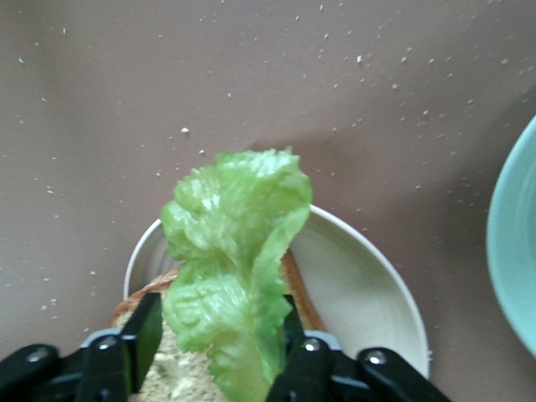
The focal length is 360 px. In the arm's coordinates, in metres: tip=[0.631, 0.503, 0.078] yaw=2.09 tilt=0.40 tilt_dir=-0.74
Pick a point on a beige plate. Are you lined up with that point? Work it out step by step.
Beige plate: pixel (360, 273)
Where the gripper would land: (220, 313)
Offset right in the picture ~ 0.058 m
Offset up in the picture ~ -0.002 m
Picture right, in the arm's axes = (cos(yaw), sin(yaw)) = (cos(2.09), sin(2.09)) = (-0.496, 0.868)
Picture up, in the arm's axes = (-sin(yaw), cos(yaw)) = (-0.868, -0.496)
Move = offset right * picture right + offset up * picture up = 0.058 * (-0.496, 0.868) + (-0.002) * (-0.868, -0.496) = (-0.027, 0.051) m
New position = tip + move = (0.631, 0.503) + (-0.027, 0.051) = (0.604, 0.554) m
Length of the move = sqrt((-0.027)**2 + 0.051**2) = 0.058 m
Lined up (within 0.02 m)? 0.058 >= 0.02, so no
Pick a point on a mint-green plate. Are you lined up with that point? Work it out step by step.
Mint-green plate: pixel (518, 257)
Where the gripper would land: (220, 313)
Offset right in the picture ~ 0.127 m
Offset up in the picture ~ 0.023 m
Picture right, in the arm's axes = (cos(yaw), sin(yaw)) = (cos(2.09), sin(2.09)) = (-0.496, 0.868)
Picture up, in the arm's axes = (-sin(yaw), cos(yaw)) = (-0.868, -0.496)
Move = offset right * picture right + offset up * picture up = 0.127 * (-0.496, 0.868) + 0.023 * (-0.868, -0.496) = (-0.083, 0.099) m
New position = tip + move = (0.631, 0.503) + (-0.083, 0.099) = (0.548, 0.602) m
Length of the move = sqrt((-0.083)**2 + 0.099**2) = 0.129 m
Lined up (within 0.02 m)? 0.129 >= 0.02, so no
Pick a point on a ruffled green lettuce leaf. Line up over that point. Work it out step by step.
Ruffled green lettuce leaf: pixel (233, 257)
Where the gripper would land: (220, 313)
Offset right in the picture ~ 0.006 m
Offset up in the picture ~ 0.029 m
Picture right, in the arm's axes = (cos(yaw), sin(yaw)) = (cos(2.09), sin(2.09)) = (-0.496, 0.868)
Picture up, in the arm's axes = (-sin(yaw), cos(yaw)) = (-0.868, -0.496)
Move = offset right * picture right + offset up * picture up = 0.006 * (-0.496, 0.868) + 0.029 * (-0.868, -0.496) = (-0.028, -0.009) m
New position = tip + move = (0.631, 0.503) + (-0.028, -0.009) = (0.603, 0.494) m
Length of the move = sqrt((-0.028)**2 + (-0.009)**2) = 0.029 m
Lined up before moving (within 0.02 m)? 0.029 >= 0.02, so no
